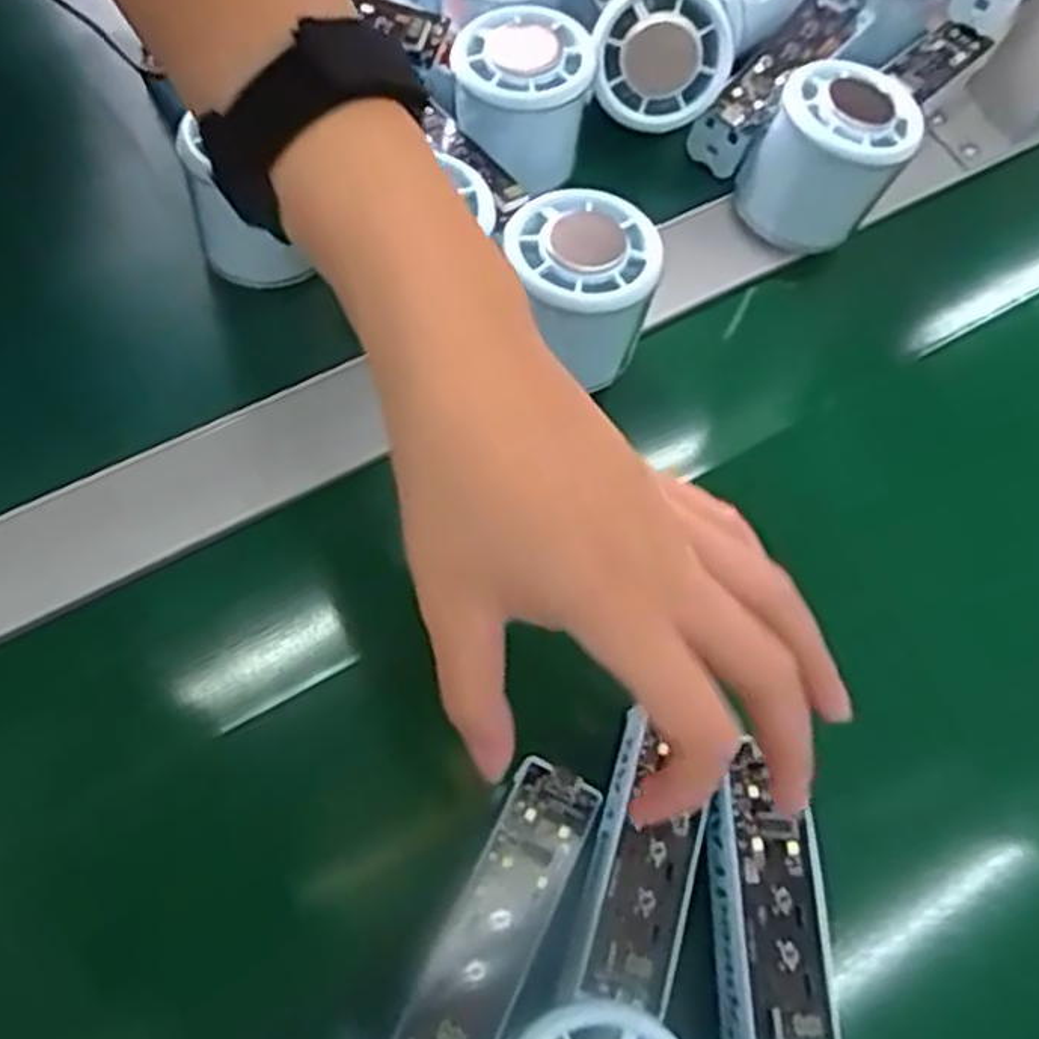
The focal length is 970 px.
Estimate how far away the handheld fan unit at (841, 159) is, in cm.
41.7
